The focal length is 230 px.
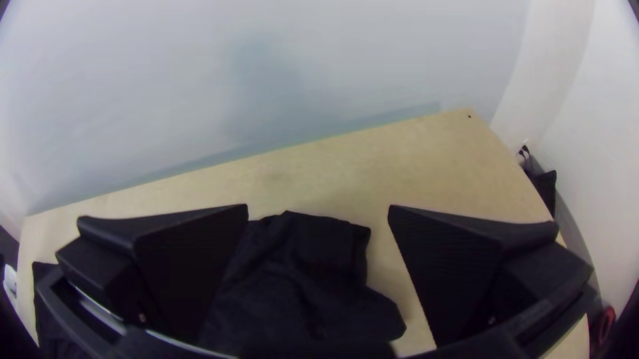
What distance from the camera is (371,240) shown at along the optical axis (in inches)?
7.64

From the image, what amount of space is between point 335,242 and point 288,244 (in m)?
0.035

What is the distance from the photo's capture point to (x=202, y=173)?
0.260m

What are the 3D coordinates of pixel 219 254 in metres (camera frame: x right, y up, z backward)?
(-0.039, -0.040, -0.076)

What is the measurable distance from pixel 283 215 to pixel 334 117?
0.712ft

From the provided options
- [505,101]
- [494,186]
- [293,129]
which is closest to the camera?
[494,186]

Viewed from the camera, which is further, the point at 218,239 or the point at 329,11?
the point at 329,11

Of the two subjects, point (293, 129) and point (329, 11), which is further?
point (293, 129)

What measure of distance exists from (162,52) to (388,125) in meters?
0.299

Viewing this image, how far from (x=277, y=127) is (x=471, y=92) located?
419mm

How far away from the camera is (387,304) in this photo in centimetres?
13.3

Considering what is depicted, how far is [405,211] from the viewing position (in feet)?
0.296

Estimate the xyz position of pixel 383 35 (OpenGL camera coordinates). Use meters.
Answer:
(0.087, 0.160, -0.275)

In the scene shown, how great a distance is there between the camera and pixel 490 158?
23.9 centimetres

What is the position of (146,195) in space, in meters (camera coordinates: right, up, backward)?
(-0.236, -0.058, -0.241)

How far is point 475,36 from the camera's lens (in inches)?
12.07

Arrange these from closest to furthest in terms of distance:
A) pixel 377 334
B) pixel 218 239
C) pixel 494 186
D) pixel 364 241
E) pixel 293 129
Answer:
pixel 218 239 < pixel 377 334 < pixel 364 241 < pixel 494 186 < pixel 293 129

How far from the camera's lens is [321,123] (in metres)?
0.356

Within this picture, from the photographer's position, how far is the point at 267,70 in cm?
26.8

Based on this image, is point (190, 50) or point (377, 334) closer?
point (377, 334)

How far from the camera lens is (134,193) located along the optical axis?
24.3 centimetres

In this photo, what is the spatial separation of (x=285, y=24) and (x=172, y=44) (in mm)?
135

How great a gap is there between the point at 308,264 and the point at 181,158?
27.7cm
